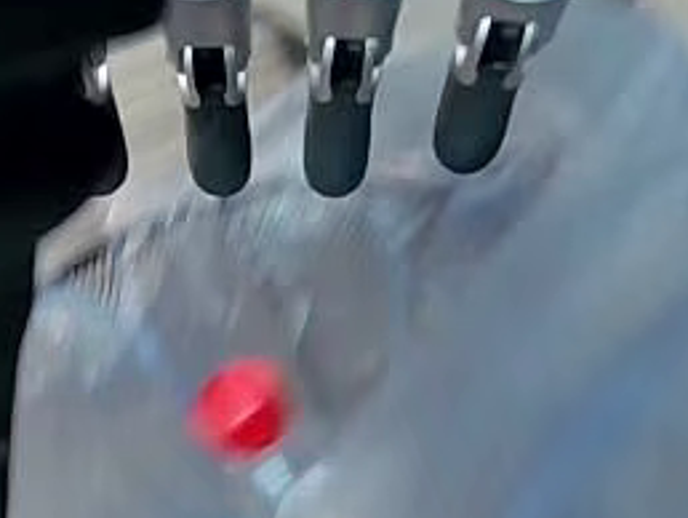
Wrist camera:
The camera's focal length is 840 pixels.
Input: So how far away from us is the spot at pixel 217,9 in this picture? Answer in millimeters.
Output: Depth: 180 millimeters.
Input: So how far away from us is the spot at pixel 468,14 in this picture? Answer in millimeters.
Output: Depth: 162 millimeters.
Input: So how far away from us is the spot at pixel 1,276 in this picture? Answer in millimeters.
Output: Depth: 106 millimeters.
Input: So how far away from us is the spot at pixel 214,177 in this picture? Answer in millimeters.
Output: Depth: 202 millimeters.
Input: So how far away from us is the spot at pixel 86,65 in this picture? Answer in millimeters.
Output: Depth: 104 millimeters.
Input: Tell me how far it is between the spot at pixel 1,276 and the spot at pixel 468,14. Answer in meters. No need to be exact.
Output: approx 0.10 meters
